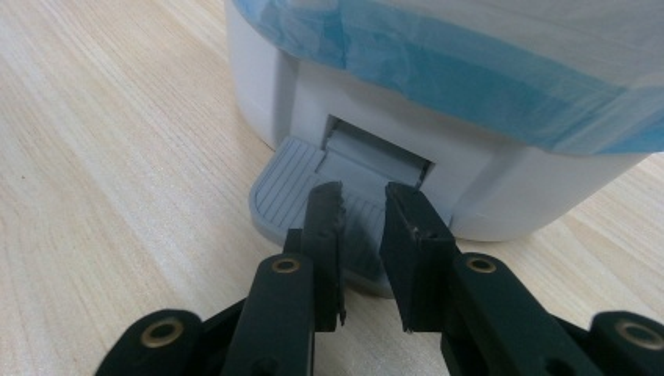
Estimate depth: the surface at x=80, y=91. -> 14.7cm.
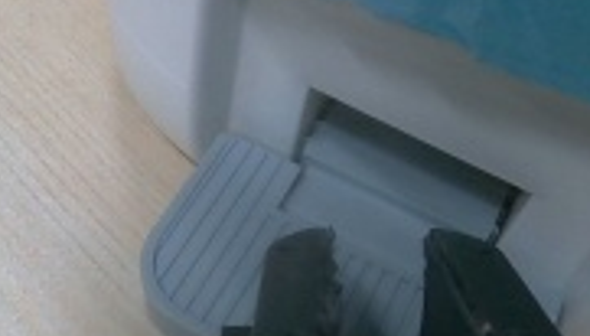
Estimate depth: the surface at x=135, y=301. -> 12.5cm.
